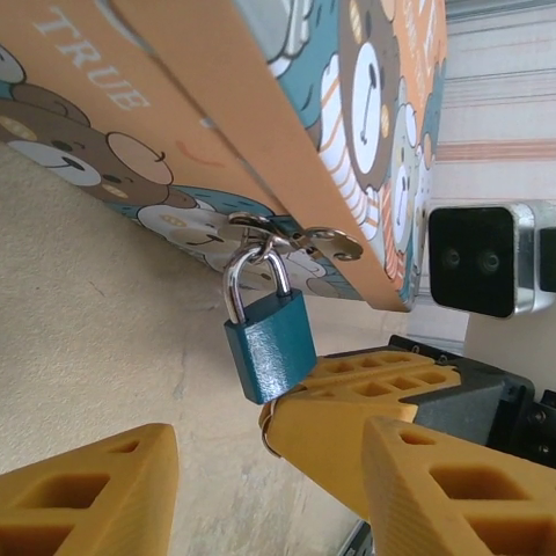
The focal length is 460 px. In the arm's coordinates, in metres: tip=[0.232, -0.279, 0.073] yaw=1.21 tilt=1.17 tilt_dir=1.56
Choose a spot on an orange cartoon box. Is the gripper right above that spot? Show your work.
Orange cartoon box: at (285, 115)
Where the gripper would land: (58, 397)
Error right in the image ≈ -0.015 m (as if seen from straight overhead; perspective puts the point's pixel right of the landing spot)
Error up in the image ≈ 0.062 m
Image right, in the arm's axes = (cos(yaw), sin(yaw)) = (cos(1.21), sin(1.21)) = (0.353, 0.936)
Image up, in the arm's axes = (-sin(yaw), cos(yaw)) = (-0.936, 0.353)
Move = error right * image right + error up * image up = -0.015 * (0.353, 0.936) + 0.062 * (-0.936, 0.353) = (-0.063, 0.008) m
New position = tip + move = (0.232, -0.279) + (-0.063, 0.008) = (0.169, -0.271) m
Length of the move = sqrt((-0.063)^2 + 0.008^2) = 0.064 m
Lined up (within 0.02 m)? 0.064 >= 0.02, so no
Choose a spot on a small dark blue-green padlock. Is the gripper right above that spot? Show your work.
Small dark blue-green padlock: at (270, 338)
Where the gripper would land: (58, 397)
Error right in the image ≈ 0.026 m
Error up in the image ≈ 0.015 m
Image right, in the arm's axes = (cos(yaw), sin(yaw)) = (cos(1.21), sin(1.21)) = (0.353, 0.936)
Image up, in the arm's axes = (-sin(yaw), cos(yaw)) = (-0.936, 0.353)
Move = error right * image right + error up * image up = 0.026 * (0.353, 0.936) + 0.015 * (-0.936, 0.353) = (-0.005, 0.030) m
New position = tip + move = (0.232, -0.279) + (-0.005, 0.030) = (0.227, -0.249) m
Length of the move = sqrt((-0.005)^2 + 0.030^2) = 0.030 m
Lined up (within 0.02 m)? 0.030 >= 0.02, so no
